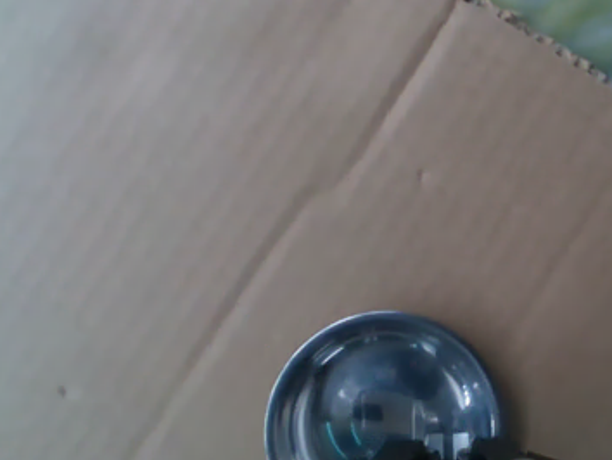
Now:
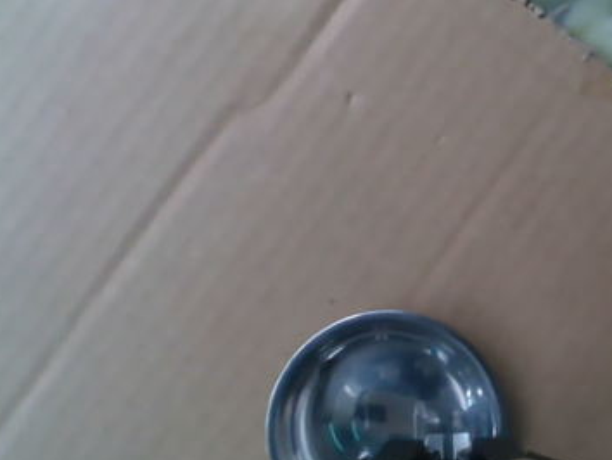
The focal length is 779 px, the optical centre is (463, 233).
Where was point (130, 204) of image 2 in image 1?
[213, 294]
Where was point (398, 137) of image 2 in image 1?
[471, 210]
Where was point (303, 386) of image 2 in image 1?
moved
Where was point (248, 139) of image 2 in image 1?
[324, 222]
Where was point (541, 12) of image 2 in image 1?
[605, 77]
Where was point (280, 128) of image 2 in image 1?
[356, 209]
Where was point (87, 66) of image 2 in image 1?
[164, 161]
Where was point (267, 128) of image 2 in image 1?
[342, 210]
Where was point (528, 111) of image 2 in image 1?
[597, 176]
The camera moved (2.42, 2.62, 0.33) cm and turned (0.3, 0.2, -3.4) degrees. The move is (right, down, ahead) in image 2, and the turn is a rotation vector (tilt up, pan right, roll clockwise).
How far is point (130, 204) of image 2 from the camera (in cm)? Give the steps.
Match in image 1: (213, 294)
Lens distortion: small
Corrected for the turn = (213, 294) rotated by (-0.3, -0.2, 3.4) degrees = (207, 283)
Disparity in y = 283 - 204 = 79 px
Pixels from centre = 283 - 233 = 50 px
Depth = (focal length * move down - pixels from centre * move ahead) / disparity = (779 * 2.62 - 50 * 0.33) / 79 = (2040.98 - 16.5) / 79 = 2024.48 / 79 = 25.6 cm
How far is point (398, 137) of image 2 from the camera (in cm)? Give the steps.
Match in image 1: (471, 210)
Lens distortion: small
Corrected for the turn = (471, 210) rotated by (-0.3, -0.2, 3.4) degrees = (470, 215)
Disparity in y = 215 - 137 = 78 px
Pixels from centre = 215 - 233 = -18 px
Depth = (focal length * move down - pixels from centre * move ahead) / disparity = (779 * 2.62 - (-18) * 0.33) / 78 = (2040.98 - (-5.94)) / 78 = 2046.92 / 78 = 26.2 cm
